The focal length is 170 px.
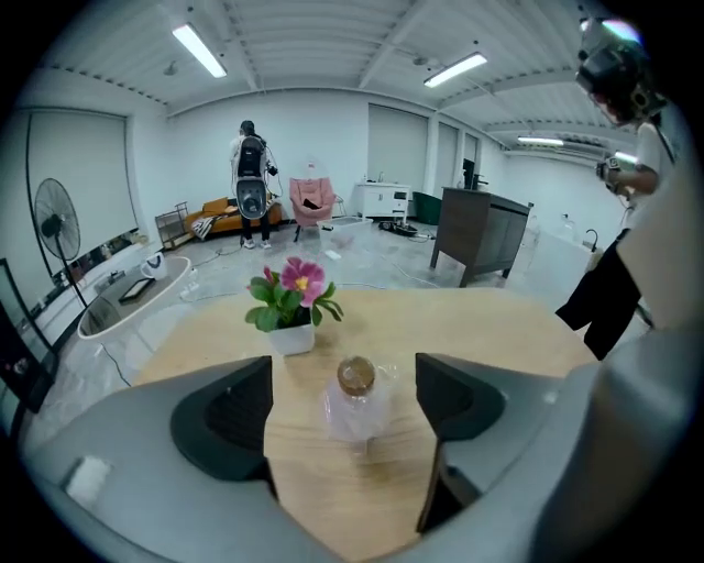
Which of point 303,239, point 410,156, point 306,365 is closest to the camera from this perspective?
point 306,365

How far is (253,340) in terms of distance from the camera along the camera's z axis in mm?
266

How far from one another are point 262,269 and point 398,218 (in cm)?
308.0

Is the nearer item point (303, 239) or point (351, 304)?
point (351, 304)

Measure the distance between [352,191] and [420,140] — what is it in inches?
89.33

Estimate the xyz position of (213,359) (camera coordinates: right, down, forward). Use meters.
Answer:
(-0.227, 0.135, 0.218)

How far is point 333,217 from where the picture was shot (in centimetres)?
347.4

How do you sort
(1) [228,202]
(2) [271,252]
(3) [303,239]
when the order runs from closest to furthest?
(2) [271,252], (3) [303,239], (1) [228,202]

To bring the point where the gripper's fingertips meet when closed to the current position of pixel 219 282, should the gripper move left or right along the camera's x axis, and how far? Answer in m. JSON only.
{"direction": "left", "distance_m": 1.168}

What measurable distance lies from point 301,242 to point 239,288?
46.56 inches

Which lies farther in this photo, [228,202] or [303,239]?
[228,202]

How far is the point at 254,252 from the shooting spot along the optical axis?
189.0 cm

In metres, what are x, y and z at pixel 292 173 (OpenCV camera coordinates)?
(-1.113, -2.077, 2.843)

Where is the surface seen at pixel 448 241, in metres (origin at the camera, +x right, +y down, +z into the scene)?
(0.878, -0.332, 1.322)

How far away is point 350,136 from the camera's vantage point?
9.032ft

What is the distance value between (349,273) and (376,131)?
3465mm

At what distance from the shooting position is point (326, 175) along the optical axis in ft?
9.938

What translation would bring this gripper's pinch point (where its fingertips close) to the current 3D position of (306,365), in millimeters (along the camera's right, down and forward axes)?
(-74, 81, 125)

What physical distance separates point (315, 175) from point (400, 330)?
11.603ft

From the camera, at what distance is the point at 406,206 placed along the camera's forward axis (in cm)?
334.8

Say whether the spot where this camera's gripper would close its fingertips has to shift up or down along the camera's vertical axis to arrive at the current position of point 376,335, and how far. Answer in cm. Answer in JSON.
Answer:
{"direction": "down", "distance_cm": 4.9}

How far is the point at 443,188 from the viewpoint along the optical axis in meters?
1.217

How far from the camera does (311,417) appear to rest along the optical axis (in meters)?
0.170

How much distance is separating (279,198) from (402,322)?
354.3 cm

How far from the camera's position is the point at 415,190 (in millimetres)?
3744

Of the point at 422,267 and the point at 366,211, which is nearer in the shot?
the point at 422,267

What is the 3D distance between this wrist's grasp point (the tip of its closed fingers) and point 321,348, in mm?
175
